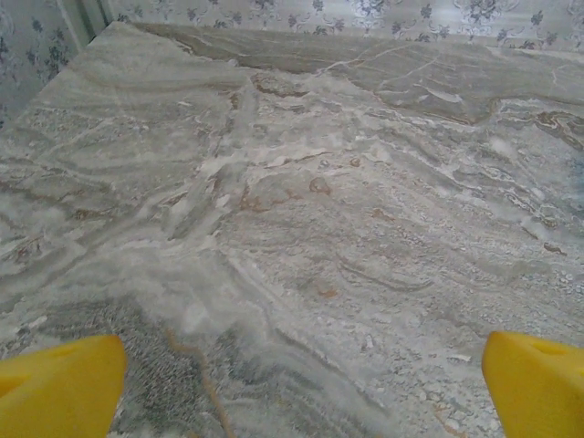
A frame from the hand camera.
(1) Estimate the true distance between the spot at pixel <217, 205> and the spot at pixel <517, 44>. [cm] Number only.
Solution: 38.3
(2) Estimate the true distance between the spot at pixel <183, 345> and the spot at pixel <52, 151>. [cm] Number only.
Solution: 17.9
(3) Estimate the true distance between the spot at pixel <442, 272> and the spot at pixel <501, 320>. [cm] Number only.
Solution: 3.5
